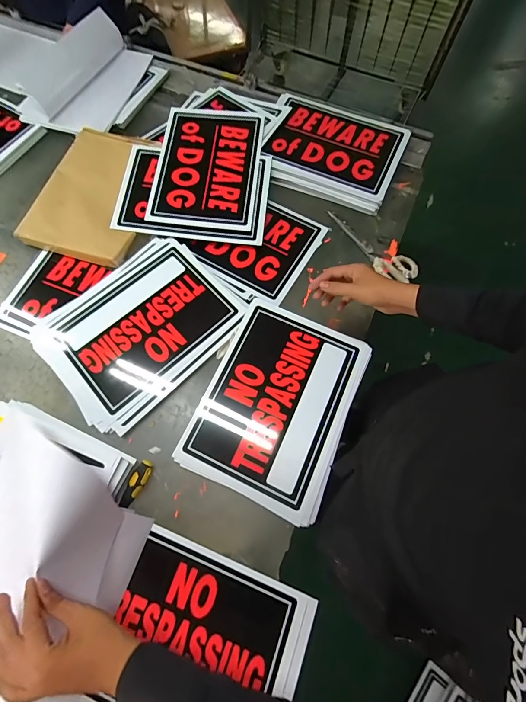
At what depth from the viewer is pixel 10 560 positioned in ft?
1.60

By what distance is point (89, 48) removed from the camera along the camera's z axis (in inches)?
42.13

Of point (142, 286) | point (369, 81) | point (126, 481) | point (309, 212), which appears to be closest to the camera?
point (126, 481)

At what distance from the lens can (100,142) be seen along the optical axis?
0.88 metres

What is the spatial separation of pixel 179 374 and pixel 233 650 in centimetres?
46.1

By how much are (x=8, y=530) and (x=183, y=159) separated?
84.1 centimetres

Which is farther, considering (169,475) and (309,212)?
(309,212)

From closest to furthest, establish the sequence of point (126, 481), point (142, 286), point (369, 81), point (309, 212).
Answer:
point (126, 481), point (142, 286), point (309, 212), point (369, 81)

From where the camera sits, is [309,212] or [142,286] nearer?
[142,286]

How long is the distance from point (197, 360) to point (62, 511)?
33.6 cm

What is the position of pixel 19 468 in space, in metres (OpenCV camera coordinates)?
(-0.398, 0.190, 0.553)

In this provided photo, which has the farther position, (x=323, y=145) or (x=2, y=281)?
(x=323, y=145)

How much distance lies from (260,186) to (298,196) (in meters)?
0.10

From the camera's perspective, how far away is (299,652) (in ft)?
1.75

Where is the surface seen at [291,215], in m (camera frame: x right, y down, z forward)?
(0.070, -0.336, 0.838)

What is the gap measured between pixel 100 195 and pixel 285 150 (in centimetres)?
48.4

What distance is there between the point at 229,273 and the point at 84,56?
1031 mm

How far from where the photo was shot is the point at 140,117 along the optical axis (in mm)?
966

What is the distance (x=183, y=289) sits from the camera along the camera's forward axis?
2.445 feet

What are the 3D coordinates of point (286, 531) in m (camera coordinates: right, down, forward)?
(0.041, 0.314, 0.619)

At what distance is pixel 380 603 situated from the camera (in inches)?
18.37

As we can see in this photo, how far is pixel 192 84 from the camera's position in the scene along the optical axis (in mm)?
996

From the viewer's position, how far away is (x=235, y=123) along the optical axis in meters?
0.87
